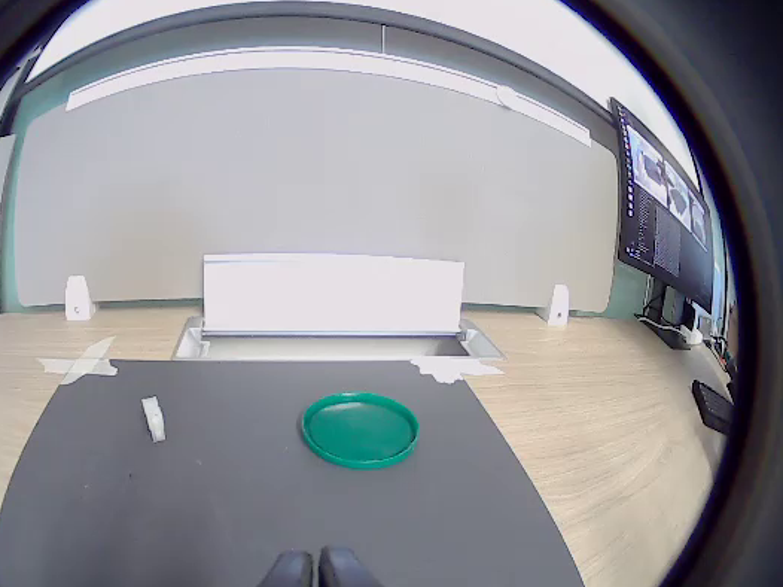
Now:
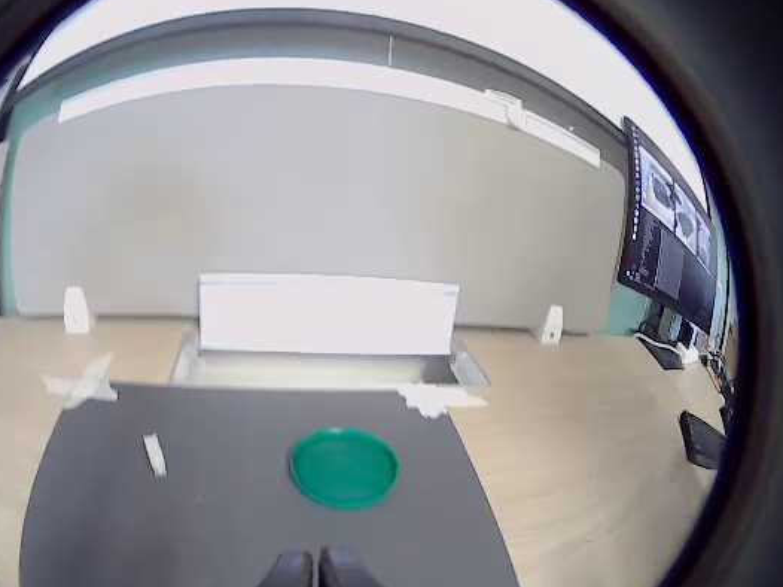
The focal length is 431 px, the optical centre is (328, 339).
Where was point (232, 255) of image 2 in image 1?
[237, 235]
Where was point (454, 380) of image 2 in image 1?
[466, 354]
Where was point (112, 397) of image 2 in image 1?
[111, 372]
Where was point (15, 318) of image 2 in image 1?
[16, 312]
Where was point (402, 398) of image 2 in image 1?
[415, 367]
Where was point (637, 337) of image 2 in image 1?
[642, 321]
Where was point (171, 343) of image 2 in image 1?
[174, 327]
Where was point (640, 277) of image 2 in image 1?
[640, 254]
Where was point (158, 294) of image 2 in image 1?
[161, 278]
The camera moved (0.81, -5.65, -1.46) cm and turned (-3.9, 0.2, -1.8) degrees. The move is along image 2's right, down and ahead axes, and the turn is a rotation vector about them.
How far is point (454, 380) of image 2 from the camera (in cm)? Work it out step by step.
Same point in image 1: (466, 354)
Lens distortion: too large to triangulate
Estimated depth ≈ 49.6 cm
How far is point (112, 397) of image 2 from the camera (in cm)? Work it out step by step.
Same point in image 1: (111, 372)
Lens distortion: too large to triangulate
Estimated depth ≈ 36.5 cm
